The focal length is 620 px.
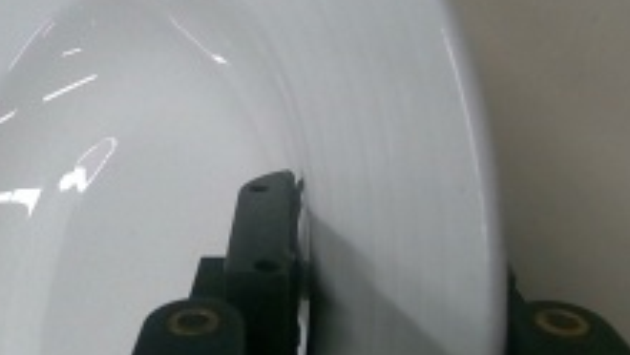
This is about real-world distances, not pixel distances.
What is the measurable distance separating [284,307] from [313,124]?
0.091ft

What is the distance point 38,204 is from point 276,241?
0.127 meters

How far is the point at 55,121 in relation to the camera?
0.571 ft

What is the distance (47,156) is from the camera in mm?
177

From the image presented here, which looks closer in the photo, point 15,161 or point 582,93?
point 582,93

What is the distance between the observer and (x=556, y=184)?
9.6 cm

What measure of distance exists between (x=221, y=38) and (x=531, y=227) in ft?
0.221

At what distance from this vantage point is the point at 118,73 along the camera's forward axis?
0.161 metres

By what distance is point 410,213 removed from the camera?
0.072 m

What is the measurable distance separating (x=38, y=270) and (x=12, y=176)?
0.029m

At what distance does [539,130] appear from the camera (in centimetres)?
10.0

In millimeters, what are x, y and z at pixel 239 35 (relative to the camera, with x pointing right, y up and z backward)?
(-14, 25, -111)

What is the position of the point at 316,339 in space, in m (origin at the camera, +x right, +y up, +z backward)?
(0.000, -0.021, -0.079)

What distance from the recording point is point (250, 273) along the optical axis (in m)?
0.073

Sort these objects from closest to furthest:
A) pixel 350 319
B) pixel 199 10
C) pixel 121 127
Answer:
pixel 350 319, pixel 199 10, pixel 121 127

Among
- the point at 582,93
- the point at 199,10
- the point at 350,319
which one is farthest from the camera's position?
the point at 199,10

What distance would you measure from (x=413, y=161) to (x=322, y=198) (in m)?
0.016

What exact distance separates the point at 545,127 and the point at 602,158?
0.034 ft

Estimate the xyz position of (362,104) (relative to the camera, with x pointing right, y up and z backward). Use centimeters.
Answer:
(0.6, 0.9, -8.1)

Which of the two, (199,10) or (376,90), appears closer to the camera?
(376,90)

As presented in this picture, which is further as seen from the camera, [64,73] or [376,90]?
[64,73]

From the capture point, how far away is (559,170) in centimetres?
9.6

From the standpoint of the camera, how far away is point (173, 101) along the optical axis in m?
0.148
